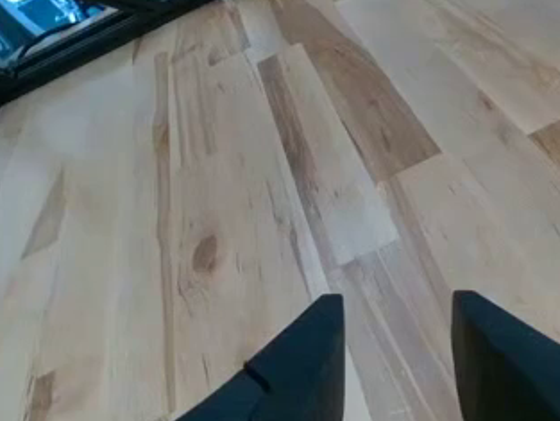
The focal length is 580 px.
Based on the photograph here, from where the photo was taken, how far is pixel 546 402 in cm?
6.2

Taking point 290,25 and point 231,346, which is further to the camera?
point 290,25

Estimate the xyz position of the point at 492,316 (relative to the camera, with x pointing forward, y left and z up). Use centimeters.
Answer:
(8.9, -3.4, -1.7)

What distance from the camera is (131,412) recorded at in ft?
0.96

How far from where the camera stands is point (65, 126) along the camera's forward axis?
2.008 ft

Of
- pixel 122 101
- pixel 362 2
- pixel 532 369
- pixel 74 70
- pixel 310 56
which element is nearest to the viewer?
pixel 532 369

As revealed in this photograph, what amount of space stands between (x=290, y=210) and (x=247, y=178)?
0.06 meters

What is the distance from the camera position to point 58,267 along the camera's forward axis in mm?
422

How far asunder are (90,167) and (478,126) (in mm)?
334

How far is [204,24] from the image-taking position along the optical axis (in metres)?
0.66

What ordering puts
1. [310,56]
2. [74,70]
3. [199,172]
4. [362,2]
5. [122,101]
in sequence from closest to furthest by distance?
[199,172] < [310,56] < [362,2] < [122,101] < [74,70]

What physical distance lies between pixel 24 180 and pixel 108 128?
8.8cm

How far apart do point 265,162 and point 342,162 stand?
6.2cm

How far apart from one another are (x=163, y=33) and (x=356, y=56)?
0.32m

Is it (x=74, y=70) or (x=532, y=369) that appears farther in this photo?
(x=74, y=70)

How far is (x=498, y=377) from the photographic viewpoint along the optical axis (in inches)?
2.98

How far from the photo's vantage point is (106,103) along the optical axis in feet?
2.02

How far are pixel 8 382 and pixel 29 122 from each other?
38.5 cm

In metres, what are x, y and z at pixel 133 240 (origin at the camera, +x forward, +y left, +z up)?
(0.407, 0.098, -0.021)

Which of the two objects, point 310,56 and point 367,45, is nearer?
point 367,45

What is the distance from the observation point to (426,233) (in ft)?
0.95

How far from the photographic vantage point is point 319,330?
0.09 metres

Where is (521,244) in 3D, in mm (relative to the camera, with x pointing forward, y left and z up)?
(260, -113, -16)
